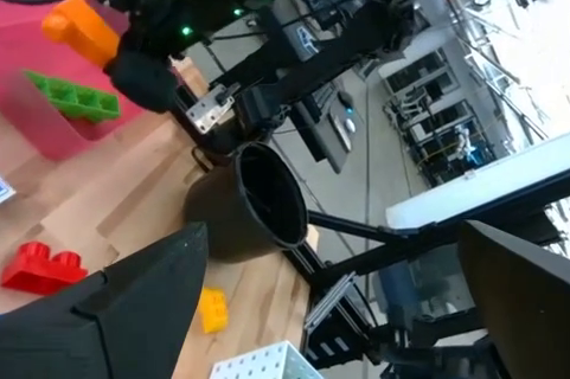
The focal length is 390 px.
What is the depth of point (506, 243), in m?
0.088
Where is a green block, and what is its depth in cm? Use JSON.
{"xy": [81, 102], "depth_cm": 47.8}
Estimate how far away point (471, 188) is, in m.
4.104
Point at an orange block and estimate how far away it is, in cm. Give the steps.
Position in the image: (76, 27)
Edges: (70, 46), (99, 16)
Span in the image = sqrt((99 - 70)^2 + (46 - 16)^2) = 42 px
True span: about 4.6 cm
Distance = focal length * true span / span in the image = 390 * 4.6 / 42 = 42.7 cm
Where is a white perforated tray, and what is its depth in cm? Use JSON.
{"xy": [276, 361], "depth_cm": 44.4}
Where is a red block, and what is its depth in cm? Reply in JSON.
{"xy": [36, 274], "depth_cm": 34.2}
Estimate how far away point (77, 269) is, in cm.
37.9
